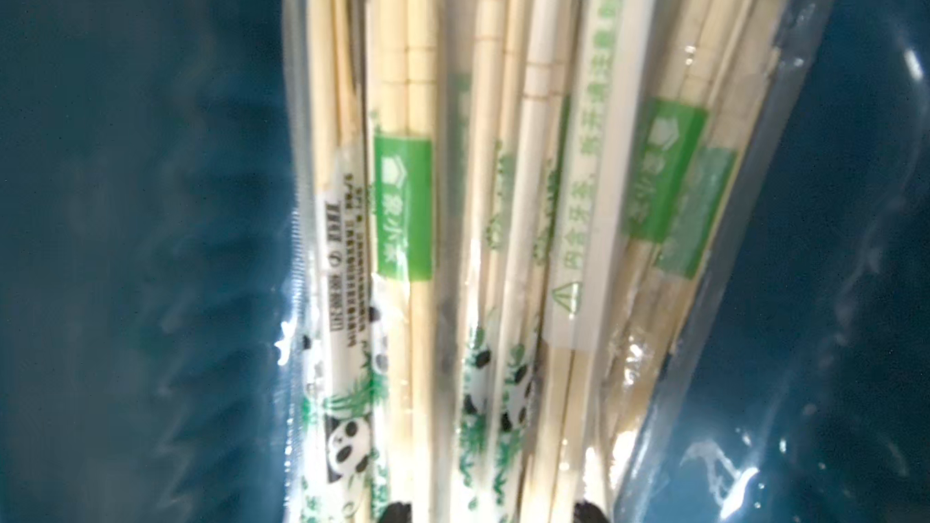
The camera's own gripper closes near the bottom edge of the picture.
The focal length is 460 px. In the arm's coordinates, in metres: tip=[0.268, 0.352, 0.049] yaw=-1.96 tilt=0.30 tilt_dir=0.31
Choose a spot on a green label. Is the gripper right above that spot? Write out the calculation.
Green label: pixel (404, 156)
Where the gripper would land: (501, 481)
Offset right in the image ≈ -0.018 m
Offset up in the image ≈ 0.068 m
Image right, in the arm's axes = (cos(yaw), sin(yaw)) = (cos(-1.96), sin(-1.96)) = (-0.379, -0.925)
Image up, in the arm's axes = (-sin(yaw), cos(yaw)) = (0.925, -0.379)
Move = offset right × image right + offset up × image up = -0.018 × (-0.379, -0.925) + 0.068 × (0.925, -0.379) = (0.070, -0.009) m
Target = tip + move = (0.268, 0.352) + (0.070, -0.009) = (0.338, 0.343) m
Length of the move = √(0.070² + (-0.009)²) = 0.071 m
Lined up (within 0.02 m)? 0.071 ≥ 0.02, so no
